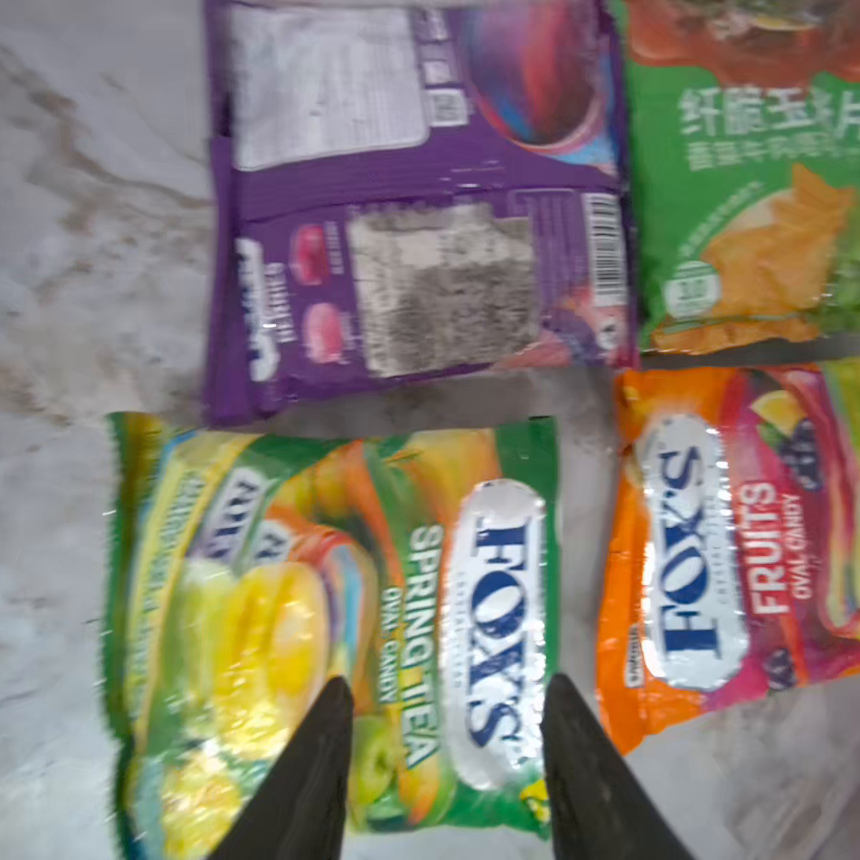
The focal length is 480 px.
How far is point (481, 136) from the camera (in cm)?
15.7
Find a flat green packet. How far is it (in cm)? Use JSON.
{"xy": [770, 187], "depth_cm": 17.5}
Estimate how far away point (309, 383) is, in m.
0.158
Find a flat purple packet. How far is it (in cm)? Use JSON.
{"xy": [411, 208], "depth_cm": 15.6}
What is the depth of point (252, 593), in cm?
13.8
